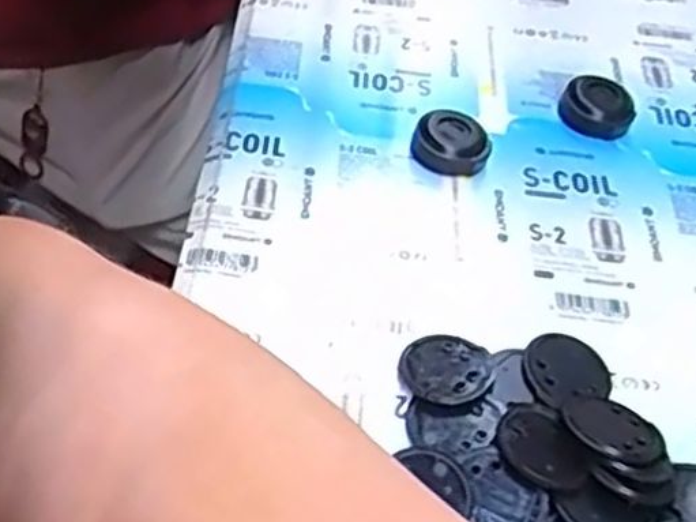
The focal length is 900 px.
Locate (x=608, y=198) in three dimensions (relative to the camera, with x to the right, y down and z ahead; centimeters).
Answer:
(10.4, -2.6, 36.8)

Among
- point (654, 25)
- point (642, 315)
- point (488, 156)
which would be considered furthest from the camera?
point (654, 25)

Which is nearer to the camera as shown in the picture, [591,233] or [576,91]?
[591,233]

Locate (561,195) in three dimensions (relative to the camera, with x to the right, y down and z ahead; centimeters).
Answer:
(8.6, -2.7, 36.8)

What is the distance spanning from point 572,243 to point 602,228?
16mm

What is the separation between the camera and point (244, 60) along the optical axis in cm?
39.8

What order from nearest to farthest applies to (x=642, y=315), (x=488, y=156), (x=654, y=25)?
(x=642, y=315) → (x=488, y=156) → (x=654, y=25)

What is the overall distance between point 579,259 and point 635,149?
0.073 m

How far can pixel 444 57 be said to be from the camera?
418 mm

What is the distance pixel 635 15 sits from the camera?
1.478 feet

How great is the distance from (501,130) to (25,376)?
0.307m

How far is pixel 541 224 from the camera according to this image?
0.355 m

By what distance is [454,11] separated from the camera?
43.5 centimetres

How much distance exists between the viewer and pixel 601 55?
0.428 metres

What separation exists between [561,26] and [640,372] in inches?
7.50

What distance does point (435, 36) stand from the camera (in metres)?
0.422

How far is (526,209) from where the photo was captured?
14.17 inches

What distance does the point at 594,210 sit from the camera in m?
0.364

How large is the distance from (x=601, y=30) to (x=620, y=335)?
180mm

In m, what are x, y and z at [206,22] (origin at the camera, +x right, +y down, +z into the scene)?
(-0.110, -0.185, 0.682)

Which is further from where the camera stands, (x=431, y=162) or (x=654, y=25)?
(x=654, y=25)

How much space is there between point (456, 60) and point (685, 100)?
0.103 m
